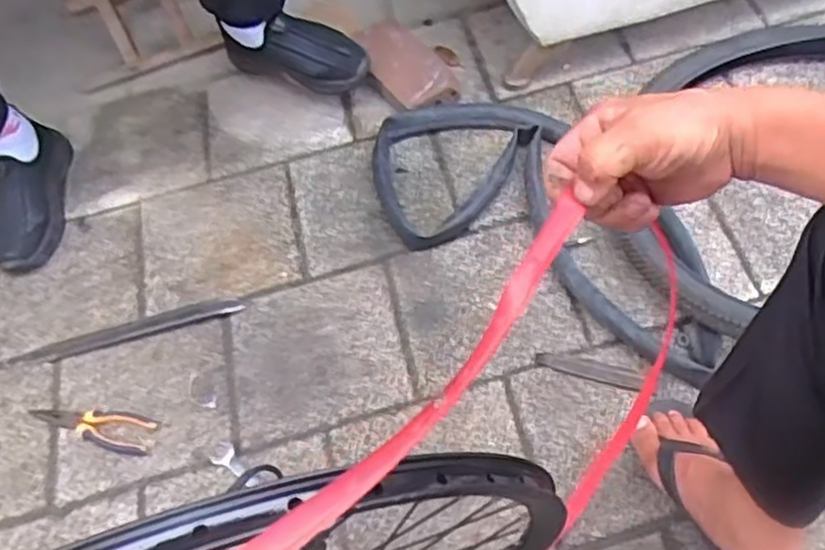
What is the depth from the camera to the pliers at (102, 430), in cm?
99.3
